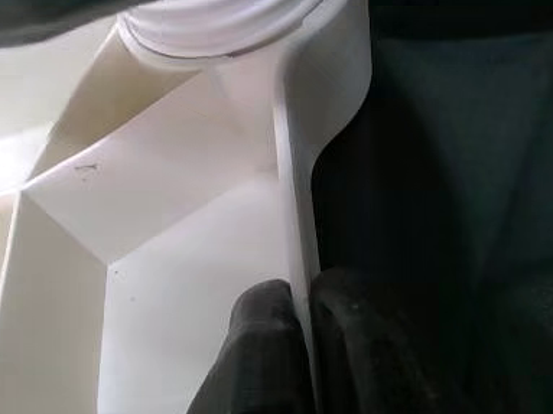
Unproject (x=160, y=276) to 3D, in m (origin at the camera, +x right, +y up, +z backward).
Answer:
(-0.030, -0.018, -0.150)

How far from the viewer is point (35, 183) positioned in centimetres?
14.4

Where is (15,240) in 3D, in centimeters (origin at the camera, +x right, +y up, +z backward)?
(-6.2, -0.8, -13.6)

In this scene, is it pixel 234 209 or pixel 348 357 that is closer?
pixel 348 357

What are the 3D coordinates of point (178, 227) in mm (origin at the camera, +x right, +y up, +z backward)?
(-26, -6, -156)

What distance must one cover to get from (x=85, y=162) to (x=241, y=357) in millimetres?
89

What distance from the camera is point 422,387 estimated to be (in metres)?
0.06

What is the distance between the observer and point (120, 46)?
5.85 inches

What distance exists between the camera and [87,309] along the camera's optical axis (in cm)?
14.6

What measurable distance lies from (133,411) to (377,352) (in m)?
0.09

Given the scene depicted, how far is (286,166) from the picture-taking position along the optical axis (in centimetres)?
10.9

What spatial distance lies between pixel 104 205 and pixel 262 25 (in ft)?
0.20

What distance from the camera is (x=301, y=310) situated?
84mm

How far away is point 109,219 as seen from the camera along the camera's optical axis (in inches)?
5.96

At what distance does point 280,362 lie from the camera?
0.07m

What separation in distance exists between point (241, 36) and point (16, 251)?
71 mm

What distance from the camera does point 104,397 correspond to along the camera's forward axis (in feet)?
0.44

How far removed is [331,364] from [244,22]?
0.244 feet
